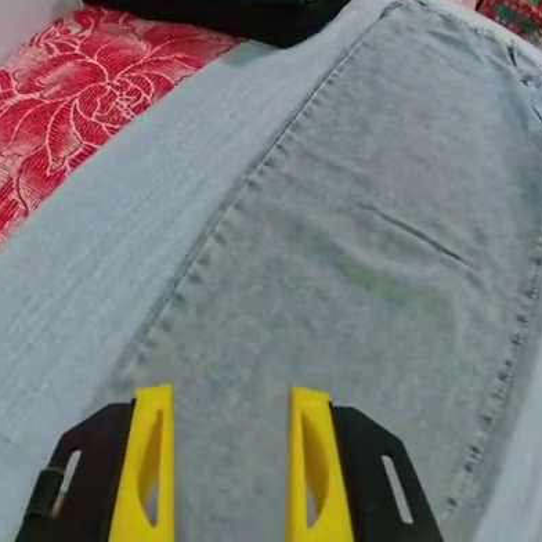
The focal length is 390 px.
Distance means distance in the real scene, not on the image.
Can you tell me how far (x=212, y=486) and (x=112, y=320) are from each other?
0.134 m

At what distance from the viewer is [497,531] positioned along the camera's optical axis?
0.220 meters

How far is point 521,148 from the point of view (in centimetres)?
44.9

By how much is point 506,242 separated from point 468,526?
266 millimetres

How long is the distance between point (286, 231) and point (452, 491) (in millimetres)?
231

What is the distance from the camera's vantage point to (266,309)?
11.00 inches

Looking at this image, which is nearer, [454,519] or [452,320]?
[454,519]

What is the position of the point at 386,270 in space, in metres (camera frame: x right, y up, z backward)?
(0.092, 0.004, -0.315)

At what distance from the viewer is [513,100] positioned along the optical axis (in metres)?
0.519

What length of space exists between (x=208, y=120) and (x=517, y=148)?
37.1 cm

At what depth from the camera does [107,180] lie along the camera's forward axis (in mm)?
328

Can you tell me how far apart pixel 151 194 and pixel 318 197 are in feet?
0.458

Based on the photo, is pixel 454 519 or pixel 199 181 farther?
pixel 199 181

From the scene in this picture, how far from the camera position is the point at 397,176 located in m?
0.377

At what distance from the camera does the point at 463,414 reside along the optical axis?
26.1 centimetres

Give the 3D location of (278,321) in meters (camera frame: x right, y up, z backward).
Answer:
(0.005, -0.035, -0.276)

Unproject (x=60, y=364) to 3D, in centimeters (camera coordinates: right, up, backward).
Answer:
(-14.4, -5.7, -23.7)

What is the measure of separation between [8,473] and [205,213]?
0.242 meters

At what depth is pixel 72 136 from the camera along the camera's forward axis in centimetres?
35.9

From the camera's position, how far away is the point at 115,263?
0.285 m
